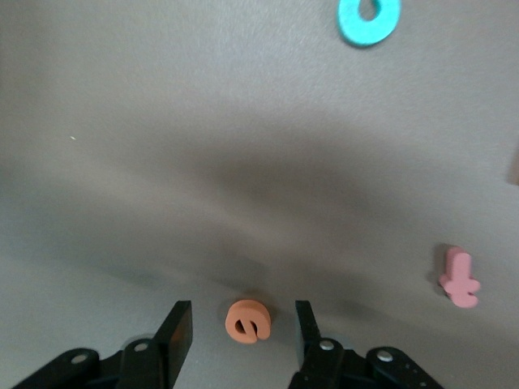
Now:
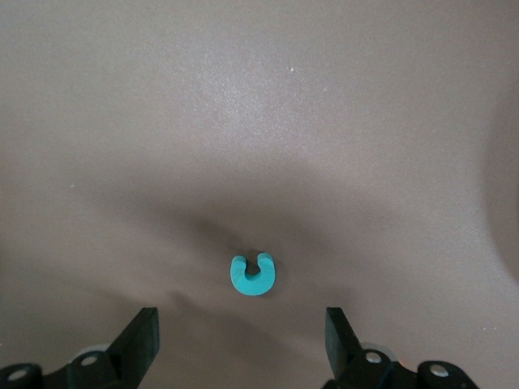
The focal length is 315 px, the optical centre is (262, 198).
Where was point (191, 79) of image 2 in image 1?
out of view
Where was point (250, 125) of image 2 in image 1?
out of view
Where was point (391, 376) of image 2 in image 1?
on the gripper
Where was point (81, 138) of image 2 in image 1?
out of view
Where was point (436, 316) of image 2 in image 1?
out of view
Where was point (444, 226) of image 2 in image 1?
out of view
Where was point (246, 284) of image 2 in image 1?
[359, 22]
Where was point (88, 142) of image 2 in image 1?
out of view
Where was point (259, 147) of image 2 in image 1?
out of view
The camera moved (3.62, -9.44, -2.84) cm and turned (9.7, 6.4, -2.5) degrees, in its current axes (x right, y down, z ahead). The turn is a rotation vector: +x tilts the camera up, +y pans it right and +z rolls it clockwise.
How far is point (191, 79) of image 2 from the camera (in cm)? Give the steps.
In image 1: out of view, so can't triangulate
Estimated depth: about 16.1 cm
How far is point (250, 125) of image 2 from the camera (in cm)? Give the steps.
In image 1: out of view, so can't triangulate
Estimated depth: about 16.5 cm
